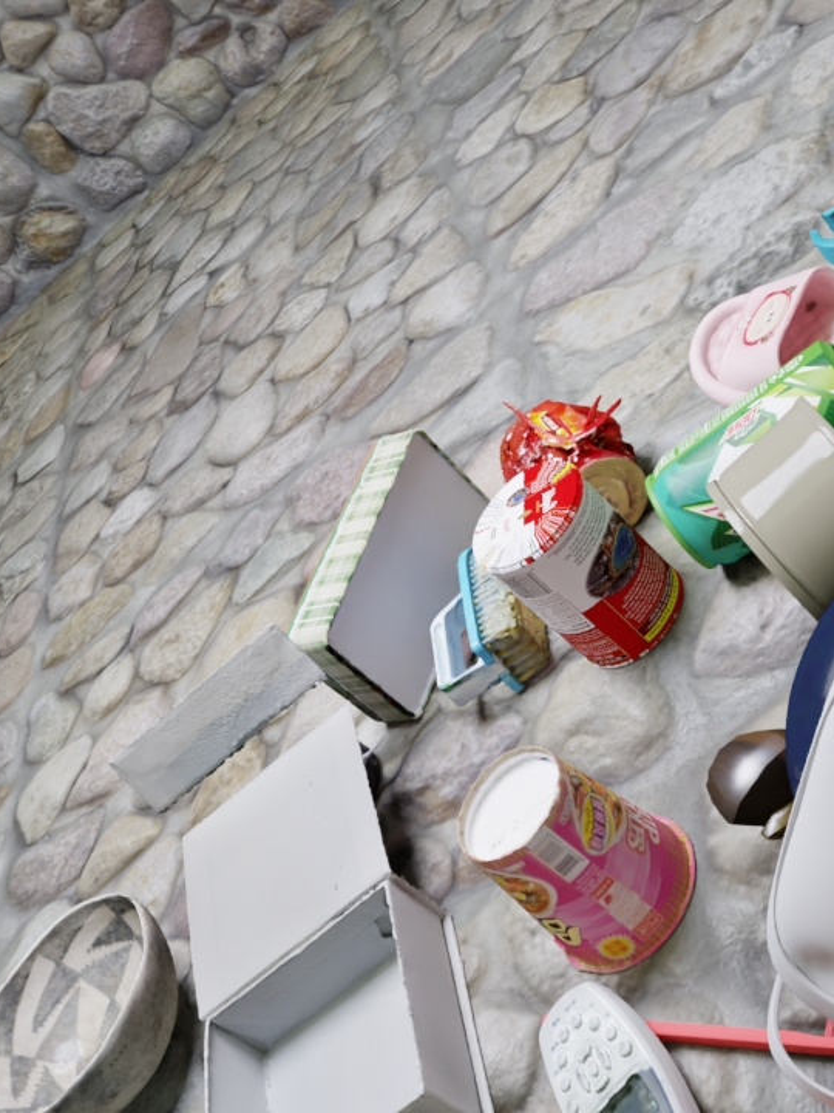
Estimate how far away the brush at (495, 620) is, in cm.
101.8
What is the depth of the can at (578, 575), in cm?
92.2
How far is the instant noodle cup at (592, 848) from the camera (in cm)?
77.7
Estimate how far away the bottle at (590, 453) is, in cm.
102.8
